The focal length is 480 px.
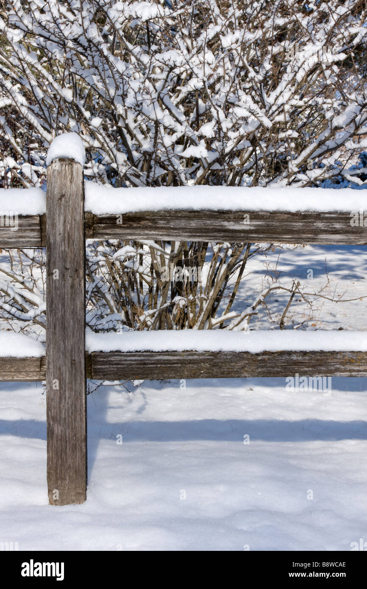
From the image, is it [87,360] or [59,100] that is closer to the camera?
[87,360]

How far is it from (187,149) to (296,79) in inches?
43.4

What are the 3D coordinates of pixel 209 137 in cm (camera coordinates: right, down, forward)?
(20, -124, 382)

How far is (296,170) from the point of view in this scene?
3973 millimetres

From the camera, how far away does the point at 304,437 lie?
344 cm

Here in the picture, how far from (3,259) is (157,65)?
6.00 meters

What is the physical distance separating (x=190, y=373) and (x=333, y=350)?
2.52ft

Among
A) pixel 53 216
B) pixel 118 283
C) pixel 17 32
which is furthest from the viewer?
pixel 118 283

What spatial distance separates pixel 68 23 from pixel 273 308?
4.54 meters

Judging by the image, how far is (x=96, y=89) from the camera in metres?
3.79

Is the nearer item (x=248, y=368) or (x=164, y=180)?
(x=248, y=368)

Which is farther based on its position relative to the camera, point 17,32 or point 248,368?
point 17,32

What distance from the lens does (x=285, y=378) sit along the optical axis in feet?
16.4

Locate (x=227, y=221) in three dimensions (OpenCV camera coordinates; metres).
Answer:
(0.21, -0.35, 2.30)

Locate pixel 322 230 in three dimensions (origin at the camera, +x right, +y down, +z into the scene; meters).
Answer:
(0.68, -0.31, 2.35)

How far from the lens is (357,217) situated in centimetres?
235

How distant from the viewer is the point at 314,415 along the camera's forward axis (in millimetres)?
3934

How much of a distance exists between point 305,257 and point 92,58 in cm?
723

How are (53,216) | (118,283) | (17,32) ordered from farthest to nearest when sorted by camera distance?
(118,283) > (17,32) > (53,216)

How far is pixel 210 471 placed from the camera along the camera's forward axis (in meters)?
2.72

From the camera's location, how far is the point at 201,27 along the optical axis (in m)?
4.96

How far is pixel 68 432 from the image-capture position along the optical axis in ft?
7.75

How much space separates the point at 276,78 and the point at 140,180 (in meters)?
1.43
